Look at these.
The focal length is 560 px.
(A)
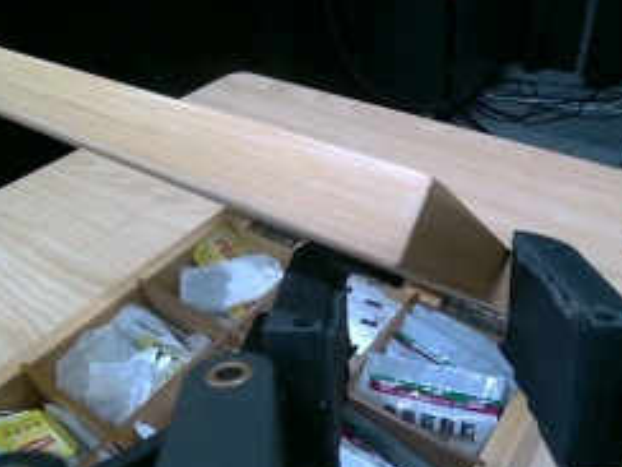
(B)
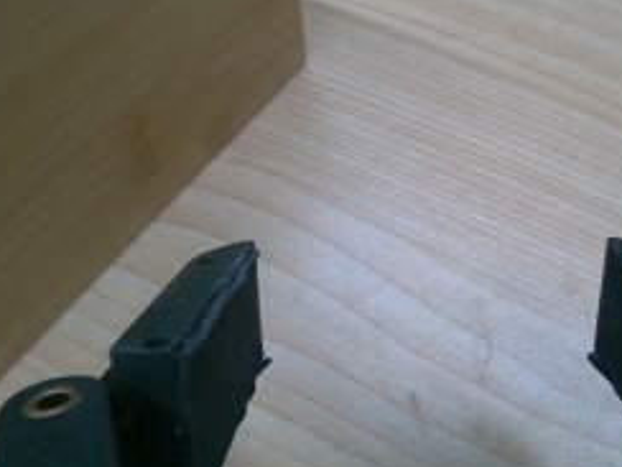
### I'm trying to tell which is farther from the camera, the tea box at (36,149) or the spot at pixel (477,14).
The spot at pixel (477,14) lies farther out.

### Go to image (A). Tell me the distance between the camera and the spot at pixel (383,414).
It's about 9.3 inches away.

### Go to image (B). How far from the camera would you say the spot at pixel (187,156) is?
The depth is 6.4 inches.

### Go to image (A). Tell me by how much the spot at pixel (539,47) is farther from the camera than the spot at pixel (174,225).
I'd say 70.0 inches.

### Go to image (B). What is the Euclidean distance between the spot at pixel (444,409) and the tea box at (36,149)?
About 4.1 inches.

